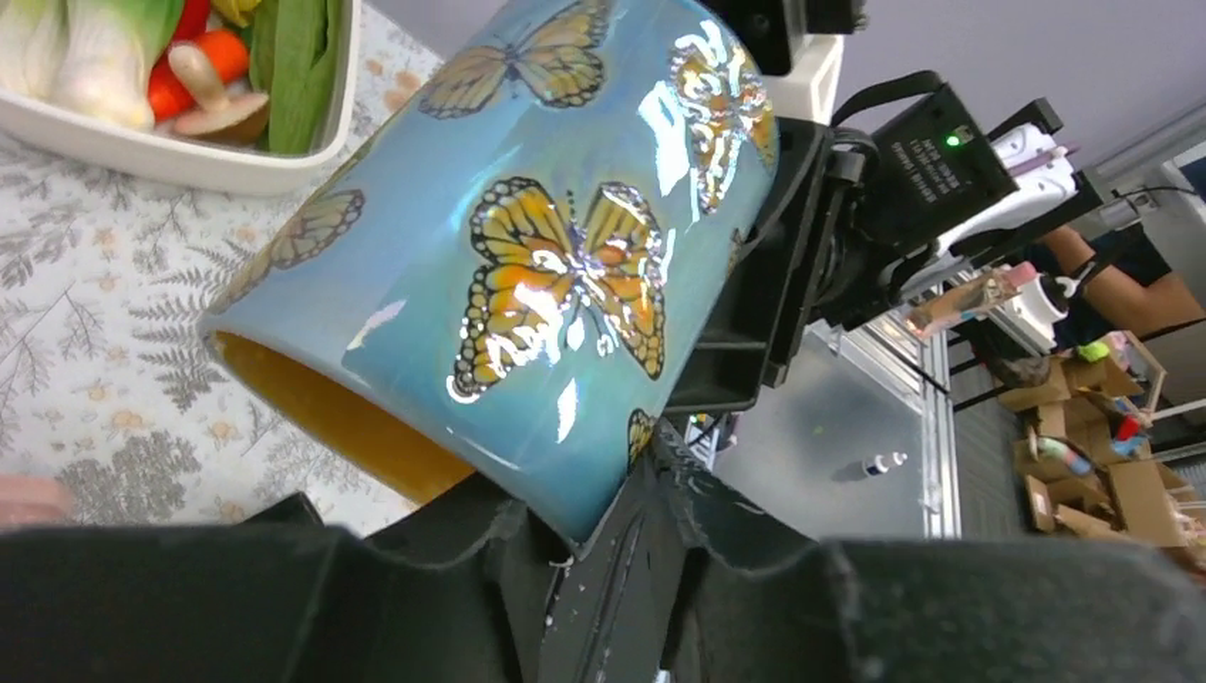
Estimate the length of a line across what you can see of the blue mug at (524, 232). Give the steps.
Real size ≈ 7.7 cm
Edge pixels: (374, 135), (694, 342)
Apparent size = √((694 - 374)² + (342 - 135)²) = 381 px
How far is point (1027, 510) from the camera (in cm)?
268.3
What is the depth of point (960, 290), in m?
1.08
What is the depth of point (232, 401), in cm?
47.0
